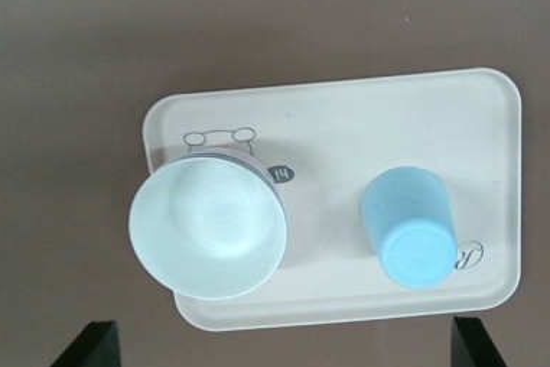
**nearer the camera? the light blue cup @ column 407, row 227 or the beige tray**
That would be the light blue cup.

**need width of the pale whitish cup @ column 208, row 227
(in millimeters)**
About 119 mm.

